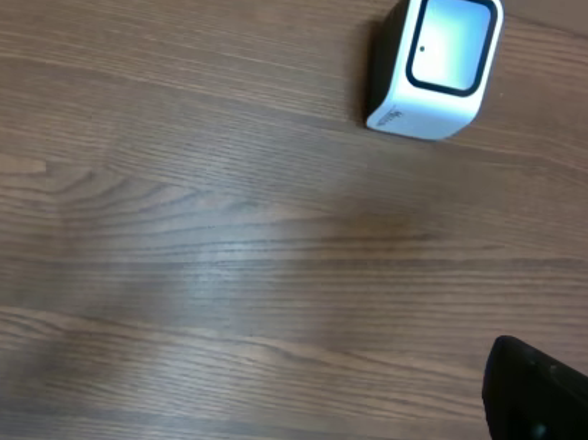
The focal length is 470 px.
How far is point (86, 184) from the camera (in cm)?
40.1
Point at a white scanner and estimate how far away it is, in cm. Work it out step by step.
Pixel: (435, 37)
Opposite edges: (373, 44), (488, 74)
Apparent span = sqrt((488 - 373)^2 + (74 - 44)^2) = 119 px
Real span: about 10.9 cm
Distance = focal length * real span / apparent span = 470 * 10.9 / 119 = 43.1 cm
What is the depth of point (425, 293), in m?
0.447
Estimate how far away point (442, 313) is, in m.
0.448
